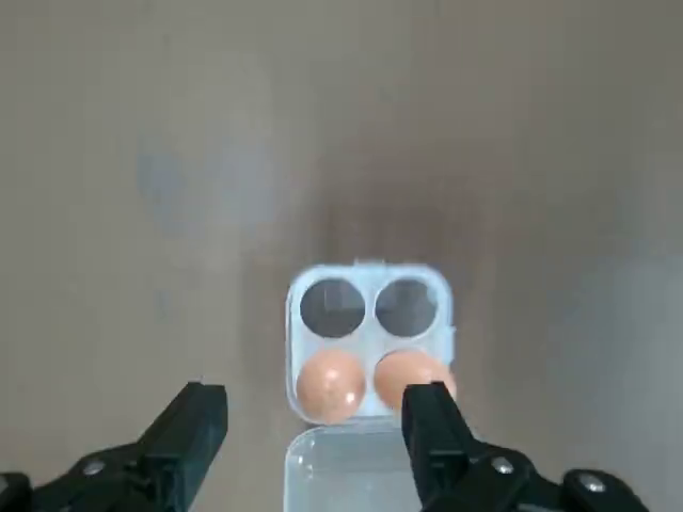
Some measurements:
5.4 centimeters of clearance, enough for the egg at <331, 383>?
Yes

